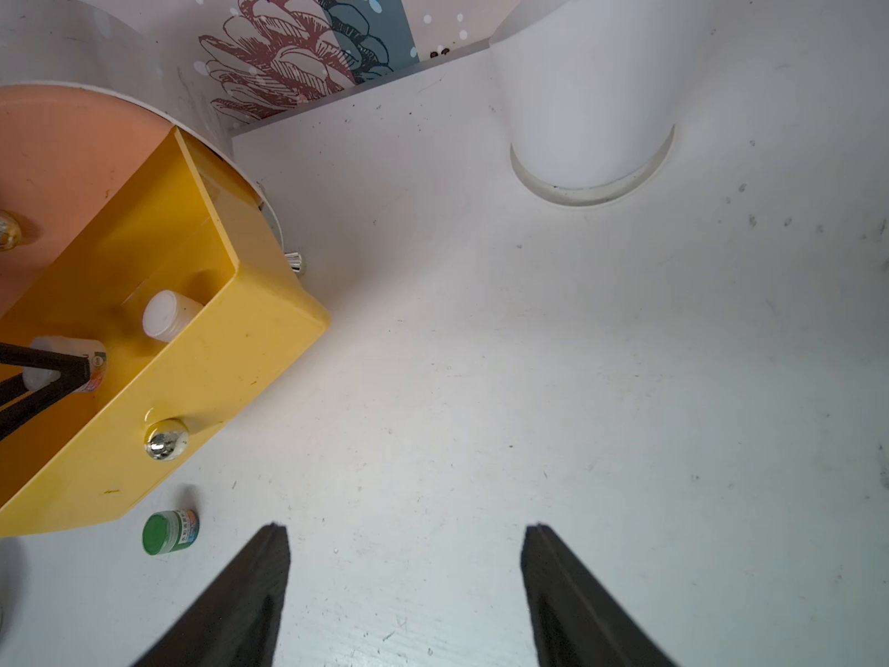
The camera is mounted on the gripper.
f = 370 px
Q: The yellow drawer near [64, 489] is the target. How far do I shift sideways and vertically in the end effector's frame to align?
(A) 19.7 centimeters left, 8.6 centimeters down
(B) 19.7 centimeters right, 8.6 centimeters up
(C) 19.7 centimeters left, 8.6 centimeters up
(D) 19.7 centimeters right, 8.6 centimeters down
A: A
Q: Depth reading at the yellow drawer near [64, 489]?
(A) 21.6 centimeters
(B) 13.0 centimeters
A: A
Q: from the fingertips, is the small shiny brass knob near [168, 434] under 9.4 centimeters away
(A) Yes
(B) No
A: B
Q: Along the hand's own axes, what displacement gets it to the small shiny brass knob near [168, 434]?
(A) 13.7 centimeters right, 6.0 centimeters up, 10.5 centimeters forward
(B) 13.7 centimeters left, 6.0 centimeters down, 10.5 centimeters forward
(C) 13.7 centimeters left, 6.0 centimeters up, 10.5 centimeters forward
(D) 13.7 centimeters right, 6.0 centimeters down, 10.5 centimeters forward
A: B
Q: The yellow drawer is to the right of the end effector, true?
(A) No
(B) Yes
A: A
